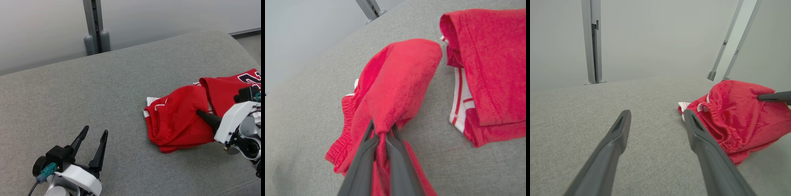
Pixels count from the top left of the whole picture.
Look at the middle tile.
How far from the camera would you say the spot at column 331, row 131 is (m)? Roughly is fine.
0.24 meters.
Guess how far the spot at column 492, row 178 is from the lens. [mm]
126 millimeters.
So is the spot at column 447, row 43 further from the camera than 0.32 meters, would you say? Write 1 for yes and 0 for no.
0
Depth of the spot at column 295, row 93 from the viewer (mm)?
380 millimeters.
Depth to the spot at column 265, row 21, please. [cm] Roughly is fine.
52 centimeters.
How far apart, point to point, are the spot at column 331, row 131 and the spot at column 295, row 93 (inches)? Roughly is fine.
10 inches.
